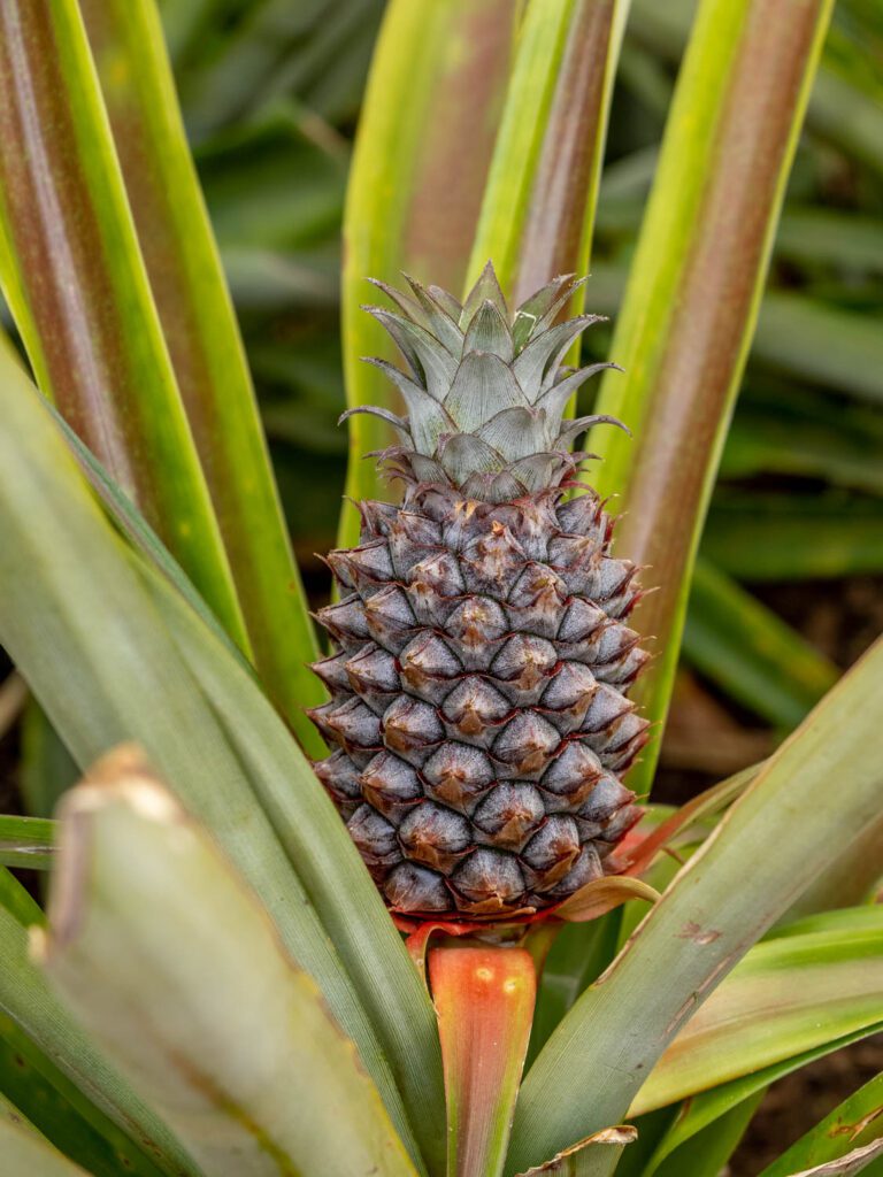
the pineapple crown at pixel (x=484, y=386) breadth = 8.2 centimetres
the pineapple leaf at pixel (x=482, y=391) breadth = 2.3 centimetres
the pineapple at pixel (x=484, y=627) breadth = 9.1 centimetres
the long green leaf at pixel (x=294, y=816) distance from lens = 44.0 centimetres
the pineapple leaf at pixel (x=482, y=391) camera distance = 51.2 centimetres
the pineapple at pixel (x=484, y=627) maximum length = 19.2 centimetres
